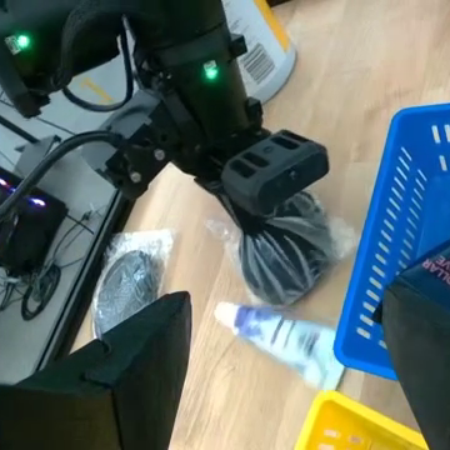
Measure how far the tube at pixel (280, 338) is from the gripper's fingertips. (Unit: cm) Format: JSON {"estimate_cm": 16.5}
